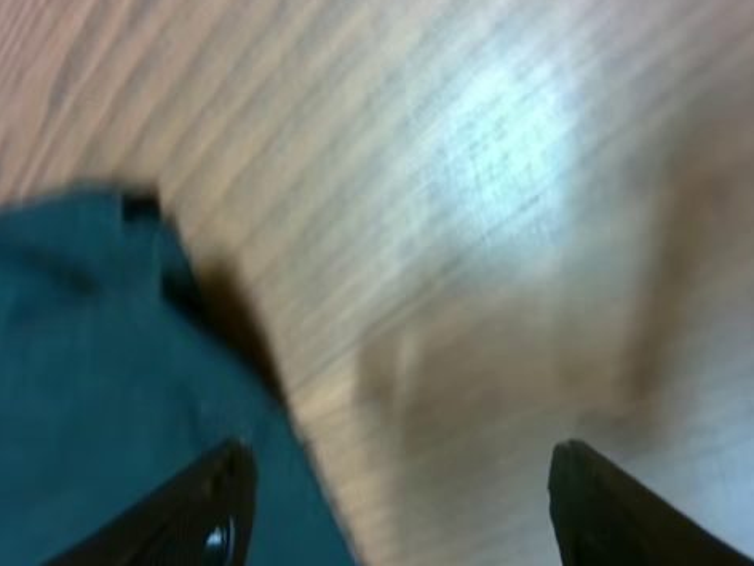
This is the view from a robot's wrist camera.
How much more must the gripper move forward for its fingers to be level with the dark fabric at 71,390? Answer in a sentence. For the fingertips to be even with the dark fabric at 71,390, the arm must advance 59 millimeters.
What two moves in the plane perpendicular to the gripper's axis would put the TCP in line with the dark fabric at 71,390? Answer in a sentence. To center the dark fabric at 71,390 on the tool axis, the gripper moves 104 millimeters to the left and 29 millimeters down.
